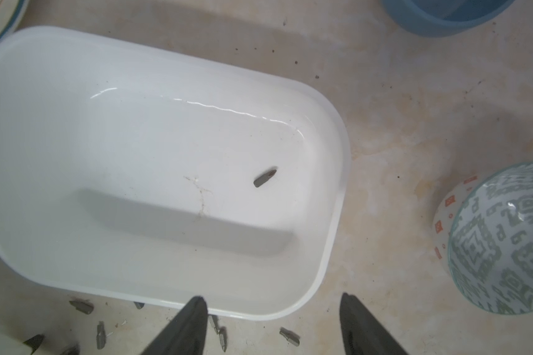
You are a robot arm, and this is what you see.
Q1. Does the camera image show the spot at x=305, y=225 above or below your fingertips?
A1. above

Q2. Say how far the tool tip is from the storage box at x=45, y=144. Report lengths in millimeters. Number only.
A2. 200

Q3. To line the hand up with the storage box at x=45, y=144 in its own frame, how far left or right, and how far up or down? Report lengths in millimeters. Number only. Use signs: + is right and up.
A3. (-176, 38)

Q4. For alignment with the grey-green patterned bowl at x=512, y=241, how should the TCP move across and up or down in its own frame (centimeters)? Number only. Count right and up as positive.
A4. (23.1, -5.4)

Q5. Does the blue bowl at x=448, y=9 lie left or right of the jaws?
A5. right

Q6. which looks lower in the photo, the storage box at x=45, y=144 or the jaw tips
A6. the jaw tips

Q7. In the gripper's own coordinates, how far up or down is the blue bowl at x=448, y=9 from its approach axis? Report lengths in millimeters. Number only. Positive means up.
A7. 130

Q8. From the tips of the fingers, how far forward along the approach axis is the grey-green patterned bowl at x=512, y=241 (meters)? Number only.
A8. 0.095

